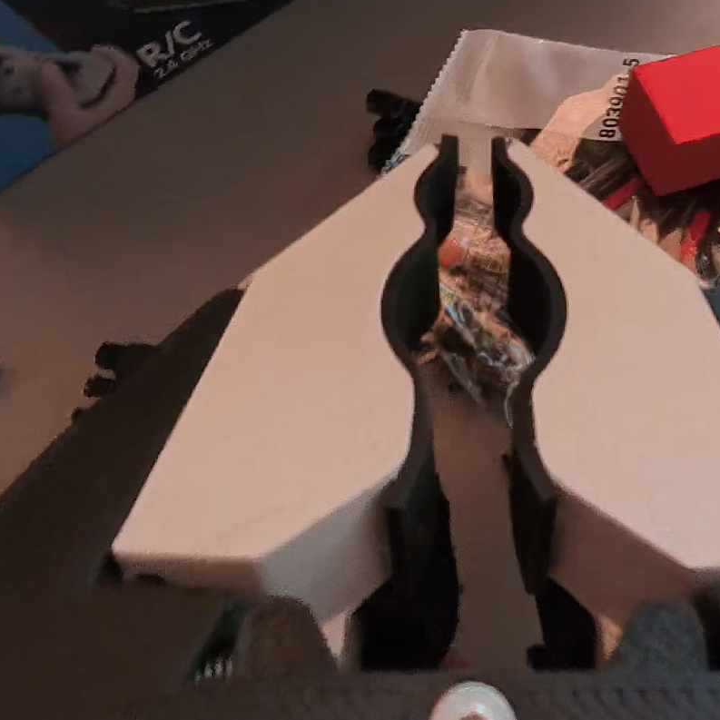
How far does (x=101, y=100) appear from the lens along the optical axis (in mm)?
265

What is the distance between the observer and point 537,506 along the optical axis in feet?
0.238

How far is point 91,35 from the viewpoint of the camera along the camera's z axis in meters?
0.239

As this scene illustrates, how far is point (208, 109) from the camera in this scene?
10.27 inches
